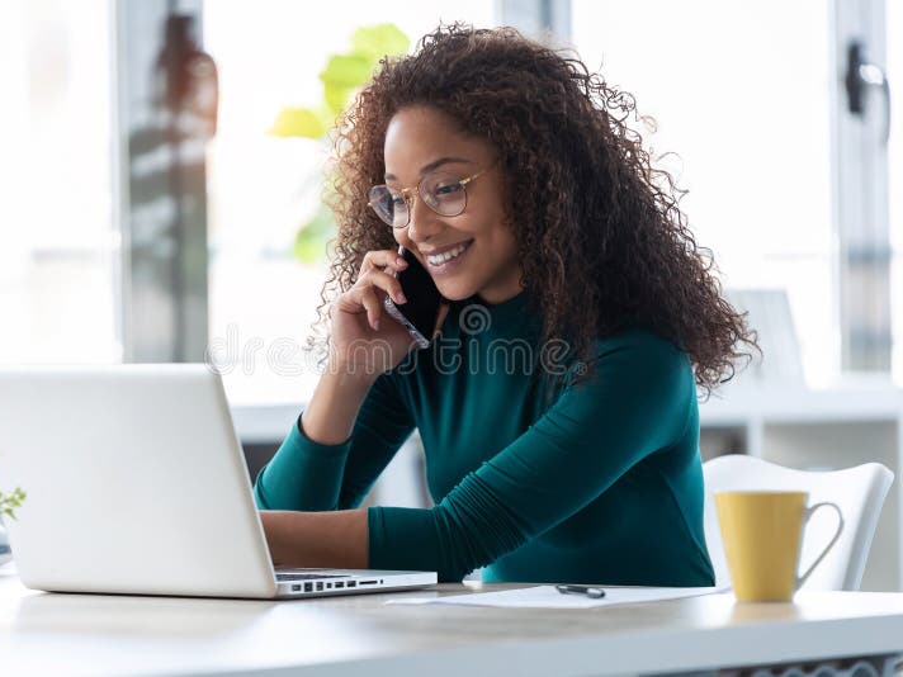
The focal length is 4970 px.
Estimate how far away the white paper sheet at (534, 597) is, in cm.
481.1
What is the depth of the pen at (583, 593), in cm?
483.2
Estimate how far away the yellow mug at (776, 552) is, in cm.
474.2
